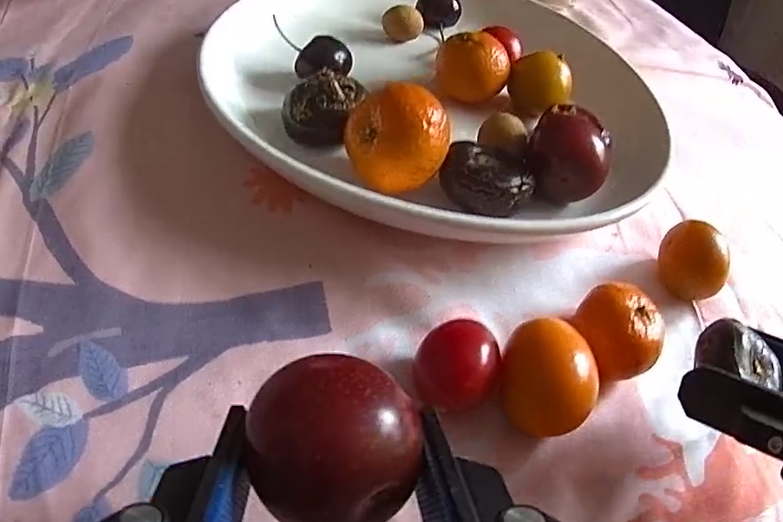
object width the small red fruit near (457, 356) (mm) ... 28
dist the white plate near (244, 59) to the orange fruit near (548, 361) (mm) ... 217
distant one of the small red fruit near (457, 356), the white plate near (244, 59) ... white plate
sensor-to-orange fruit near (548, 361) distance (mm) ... 157
